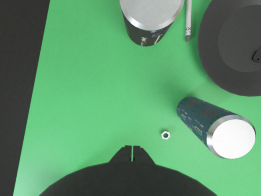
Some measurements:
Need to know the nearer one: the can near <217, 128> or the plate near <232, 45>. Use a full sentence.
Out of the can near <217, 128> and the plate near <232, 45>, closest to the camera is the can.

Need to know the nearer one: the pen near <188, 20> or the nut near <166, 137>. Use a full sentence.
Out of the pen near <188, 20> and the nut near <166, 137>, closest to the camera is the pen.

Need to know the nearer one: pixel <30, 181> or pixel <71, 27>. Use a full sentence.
Out of pixel <30, 181> and pixel <71, 27>, closest to the camera is pixel <71, 27>.

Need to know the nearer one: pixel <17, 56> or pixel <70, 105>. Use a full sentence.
Out of pixel <17, 56> and pixel <70, 105>, closest to the camera is pixel <70, 105>.

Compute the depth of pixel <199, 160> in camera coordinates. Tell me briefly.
The distance between the lens and pixel <199, 160> is 12 in.

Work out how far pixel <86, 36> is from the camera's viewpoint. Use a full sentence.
Relative to the camera, pixel <86, 36> sits at a depth of 11 in.

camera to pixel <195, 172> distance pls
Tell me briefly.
The picture puts pixel <195, 172> at a depth of 12 in.

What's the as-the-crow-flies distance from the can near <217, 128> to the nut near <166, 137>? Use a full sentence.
Going straight from the can near <217, 128> to the nut near <166, 137> covers 6 in.

